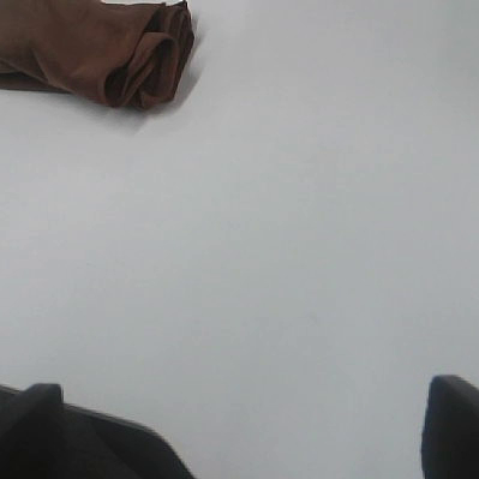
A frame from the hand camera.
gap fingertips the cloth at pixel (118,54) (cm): 39
